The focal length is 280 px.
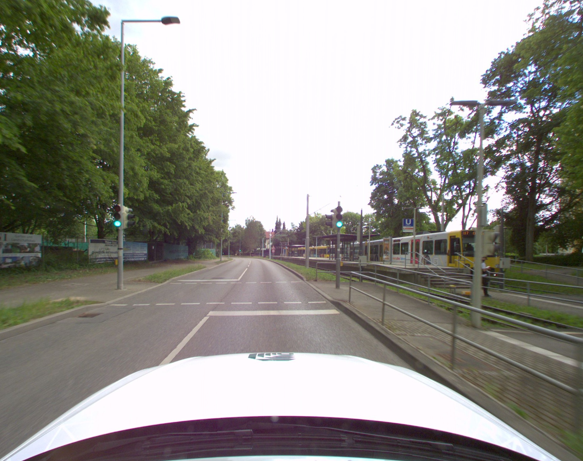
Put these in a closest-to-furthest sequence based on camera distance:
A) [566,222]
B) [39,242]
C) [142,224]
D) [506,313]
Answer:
[506,313]
[39,242]
[142,224]
[566,222]

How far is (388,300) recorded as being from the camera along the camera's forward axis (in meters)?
9.11

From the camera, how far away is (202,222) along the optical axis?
2226 cm

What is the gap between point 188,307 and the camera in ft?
24.4

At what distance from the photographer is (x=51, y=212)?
14427mm

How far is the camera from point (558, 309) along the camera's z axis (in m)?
9.96

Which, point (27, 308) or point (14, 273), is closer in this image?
point (27, 308)

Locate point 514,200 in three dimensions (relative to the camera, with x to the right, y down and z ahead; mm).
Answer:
(23963, -3085, 32776)

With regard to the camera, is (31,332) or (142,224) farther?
(142,224)

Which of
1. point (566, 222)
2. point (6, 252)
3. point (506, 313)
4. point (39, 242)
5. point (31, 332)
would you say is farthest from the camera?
point (566, 222)

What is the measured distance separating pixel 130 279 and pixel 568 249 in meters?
37.5

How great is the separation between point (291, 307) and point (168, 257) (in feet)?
90.3

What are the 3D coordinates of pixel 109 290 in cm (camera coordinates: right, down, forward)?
(-697, 224, 989)

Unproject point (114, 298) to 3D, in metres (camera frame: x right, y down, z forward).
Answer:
(-5.79, 2.19, 8.41)

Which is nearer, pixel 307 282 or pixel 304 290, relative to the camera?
pixel 304 290

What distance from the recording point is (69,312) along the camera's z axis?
607 centimetres

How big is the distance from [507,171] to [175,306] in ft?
106

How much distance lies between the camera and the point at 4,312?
5442 millimetres

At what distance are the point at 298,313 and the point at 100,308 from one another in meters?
5.50

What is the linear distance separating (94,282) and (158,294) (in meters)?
4.39

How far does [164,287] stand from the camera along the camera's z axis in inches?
448

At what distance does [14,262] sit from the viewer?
11162mm

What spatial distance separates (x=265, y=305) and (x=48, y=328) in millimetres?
4909
